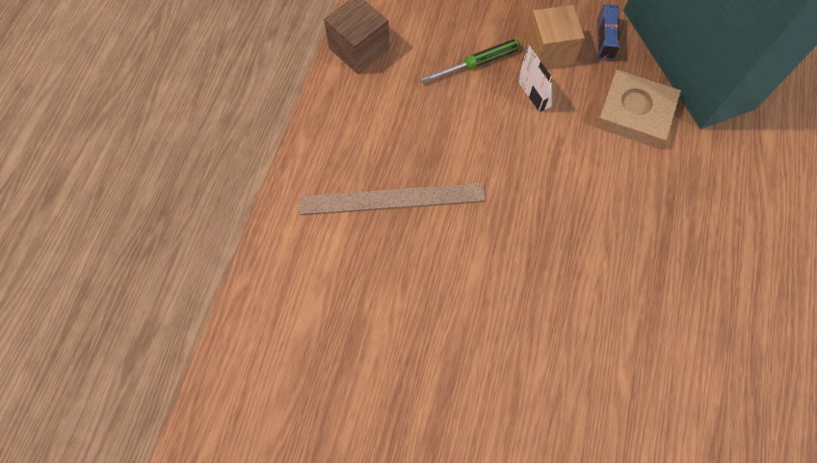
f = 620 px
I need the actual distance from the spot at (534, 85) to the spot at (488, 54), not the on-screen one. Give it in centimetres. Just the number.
6.3

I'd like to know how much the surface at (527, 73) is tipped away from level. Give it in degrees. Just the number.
90

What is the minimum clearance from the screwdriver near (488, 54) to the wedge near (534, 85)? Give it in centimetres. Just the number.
3.0

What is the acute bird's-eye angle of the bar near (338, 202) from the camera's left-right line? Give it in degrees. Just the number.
5

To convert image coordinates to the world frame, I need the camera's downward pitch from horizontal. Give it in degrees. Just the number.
68

